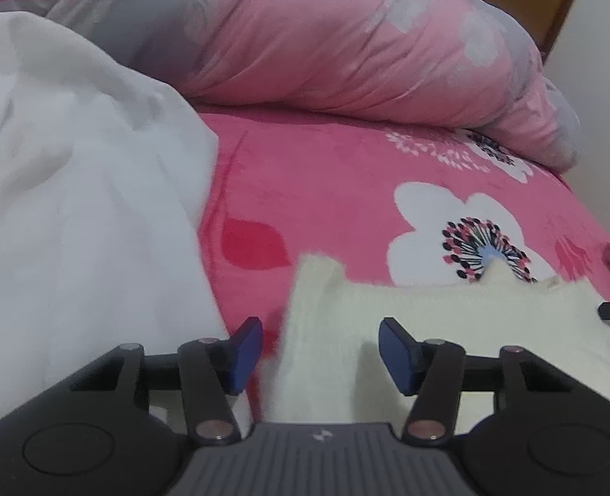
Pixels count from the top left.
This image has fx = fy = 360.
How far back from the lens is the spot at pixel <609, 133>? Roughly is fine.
around 113 cm

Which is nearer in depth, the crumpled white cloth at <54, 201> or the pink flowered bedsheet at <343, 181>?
the crumpled white cloth

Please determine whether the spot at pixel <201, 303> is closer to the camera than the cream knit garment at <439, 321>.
yes

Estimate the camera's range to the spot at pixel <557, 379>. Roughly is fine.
around 7 cm

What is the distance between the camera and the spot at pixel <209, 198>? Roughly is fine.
around 26 cm

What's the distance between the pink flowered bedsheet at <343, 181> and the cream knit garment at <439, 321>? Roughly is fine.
around 17 cm

